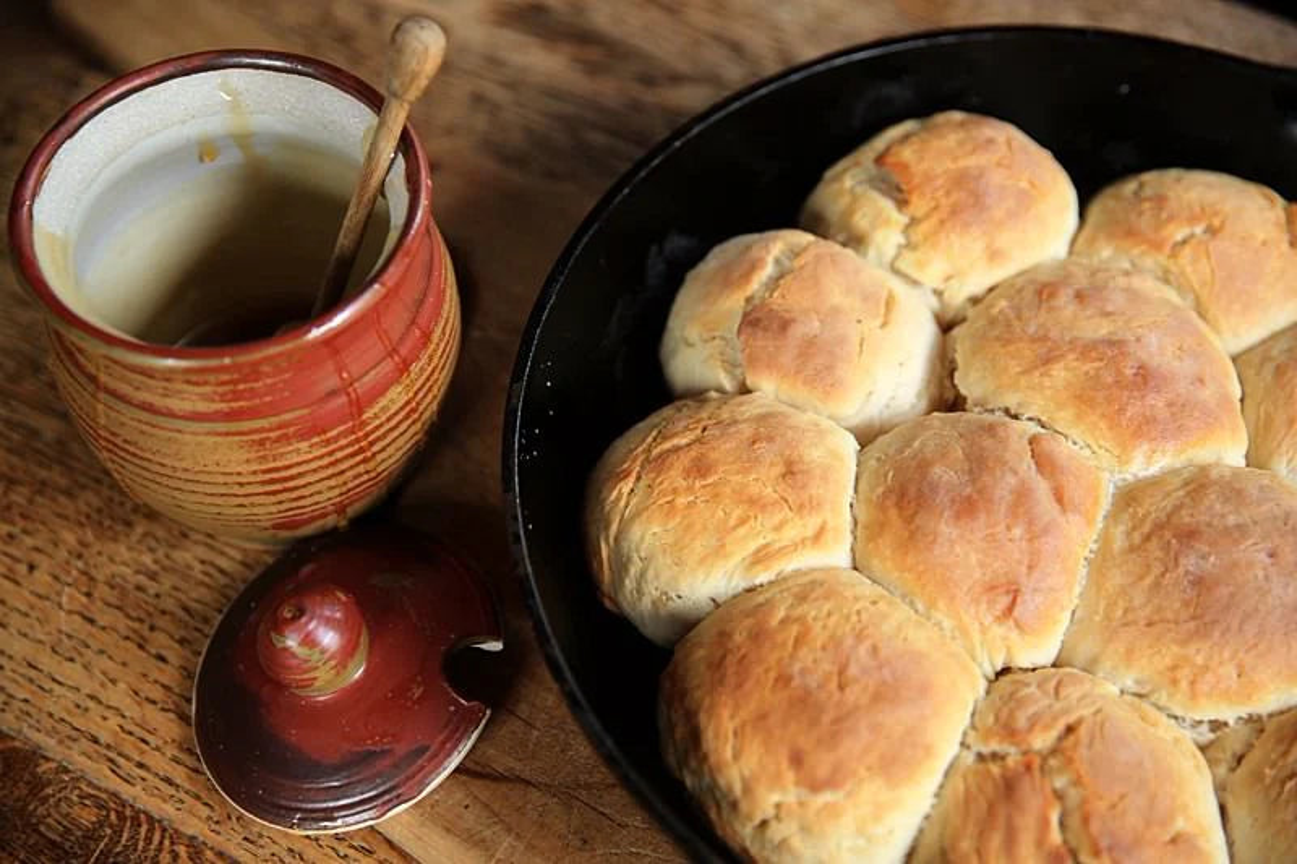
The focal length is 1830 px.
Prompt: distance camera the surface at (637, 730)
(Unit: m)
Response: 0.400 m

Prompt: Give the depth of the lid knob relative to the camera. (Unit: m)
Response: 0.398 m

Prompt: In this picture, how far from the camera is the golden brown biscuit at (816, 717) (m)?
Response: 0.365 m

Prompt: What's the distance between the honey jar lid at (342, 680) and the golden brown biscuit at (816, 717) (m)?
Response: 0.113 m

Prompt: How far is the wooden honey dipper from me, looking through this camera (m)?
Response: 0.385 m

